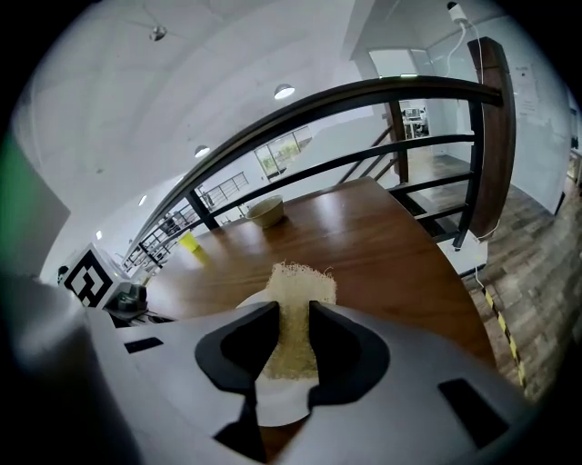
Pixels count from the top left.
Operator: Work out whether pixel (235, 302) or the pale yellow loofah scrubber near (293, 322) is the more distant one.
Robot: Given pixel (235, 302) and the pale yellow loofah scrubber near (293, 322), the farther one from the lens is pixel (235, 302).
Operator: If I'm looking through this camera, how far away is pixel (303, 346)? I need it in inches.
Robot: The estimated depth of pixel (303, 346) from the camera is 3.9 in.
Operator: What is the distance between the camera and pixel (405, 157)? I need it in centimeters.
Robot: The z-distance from the camera to pixel (405, 157) is 148.0 cm.
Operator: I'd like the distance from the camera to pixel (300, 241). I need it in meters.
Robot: Pixel (300, 241) lies at roughly 0.269 m from the camera.
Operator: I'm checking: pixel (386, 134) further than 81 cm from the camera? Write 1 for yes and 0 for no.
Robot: 1
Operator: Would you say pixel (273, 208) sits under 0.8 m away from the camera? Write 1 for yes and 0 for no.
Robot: 1
